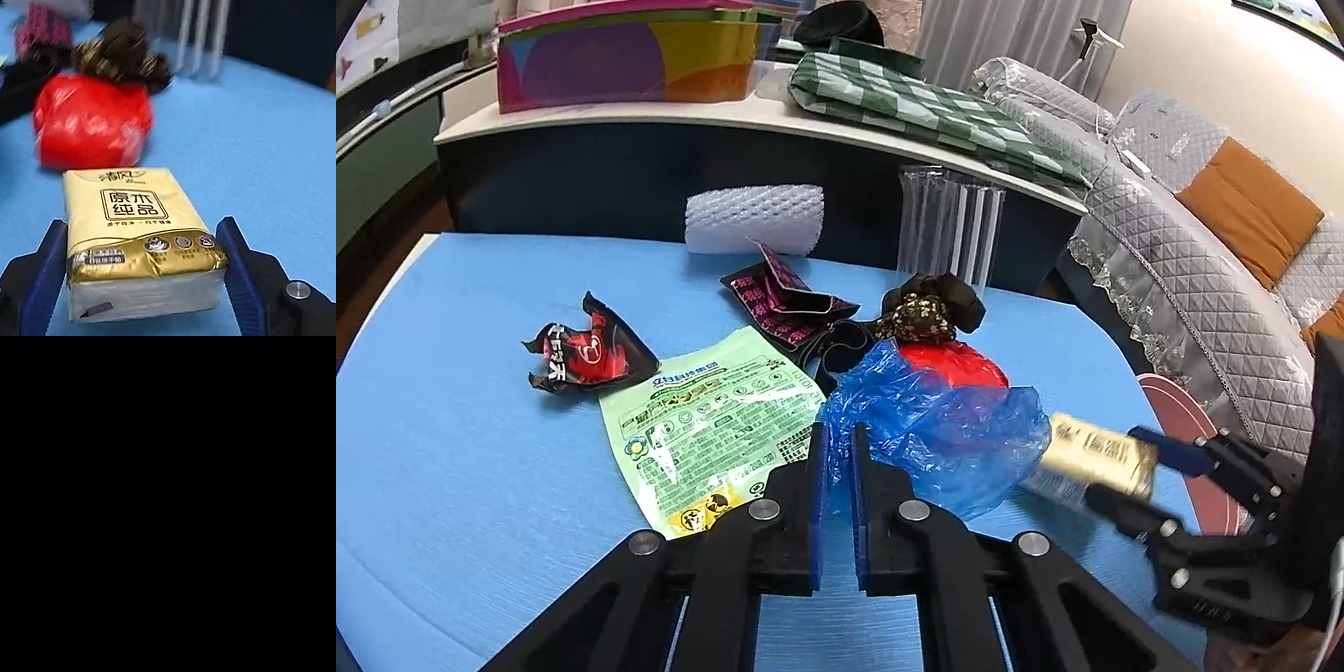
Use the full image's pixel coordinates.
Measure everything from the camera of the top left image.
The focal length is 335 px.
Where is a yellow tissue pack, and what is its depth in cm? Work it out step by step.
Location: (137, 233)
Edges: (66, 247), (214, 239)
Size in the image = √((214 - 66)² + (247 - 239)²) = 148 px
Real size ≈ 5.1 cm
Depth = focal length × real size / size in the image = 335 × 5.1 / 148 = 11.5 cm
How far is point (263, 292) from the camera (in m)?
0.078
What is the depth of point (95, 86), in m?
0.204
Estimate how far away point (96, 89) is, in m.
0.201
